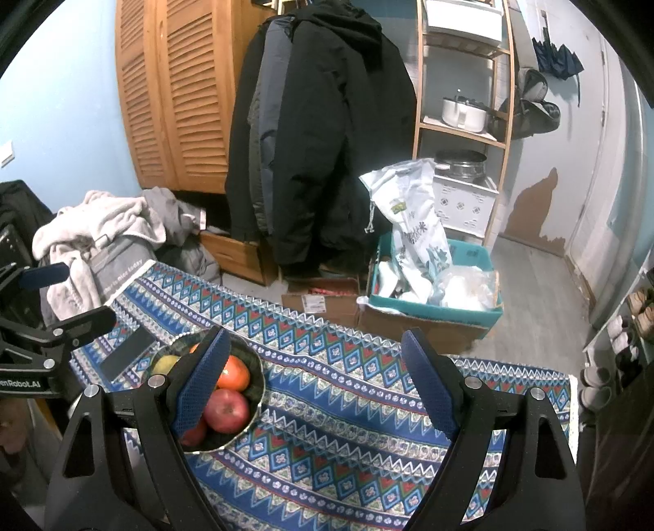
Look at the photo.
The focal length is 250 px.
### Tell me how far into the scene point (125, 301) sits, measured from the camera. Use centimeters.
52 centimeters

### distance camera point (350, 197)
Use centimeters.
65 centimeters

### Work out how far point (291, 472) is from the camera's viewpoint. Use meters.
0.26 meters

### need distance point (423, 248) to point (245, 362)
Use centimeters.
48 centimeters

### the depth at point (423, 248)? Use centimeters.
58 centimeters

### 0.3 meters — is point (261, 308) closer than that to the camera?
no

